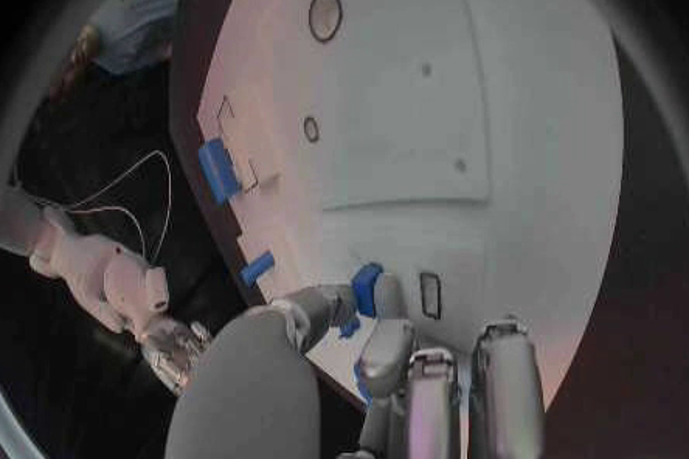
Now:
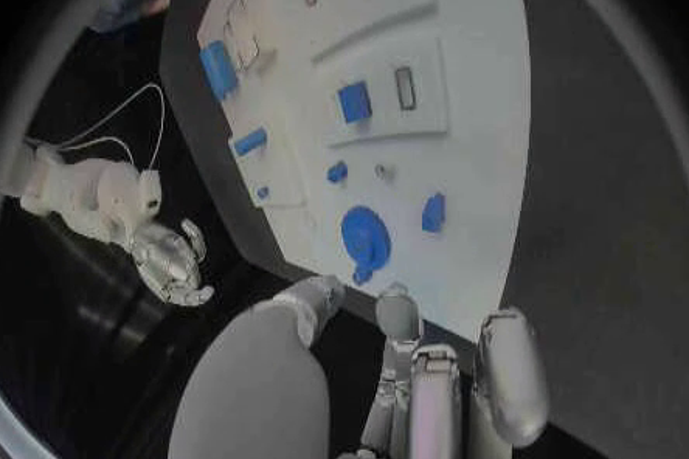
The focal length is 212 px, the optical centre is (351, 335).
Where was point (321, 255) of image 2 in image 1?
[335, 368]
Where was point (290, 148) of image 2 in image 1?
[301, 279]
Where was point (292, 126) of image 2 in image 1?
[301, 261]
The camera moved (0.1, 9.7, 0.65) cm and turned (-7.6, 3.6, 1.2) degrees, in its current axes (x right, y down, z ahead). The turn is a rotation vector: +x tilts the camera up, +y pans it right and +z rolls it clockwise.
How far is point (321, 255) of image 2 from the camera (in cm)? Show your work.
Match in image 1: (335, 368)
Lens distortion: too large to triangulate
Depth ≈ 31.2 cm
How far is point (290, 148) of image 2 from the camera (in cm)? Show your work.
Match in image 1: (301, 279)
Lens distortion: too large to triangulate
Depth ≈ 20.1 cm
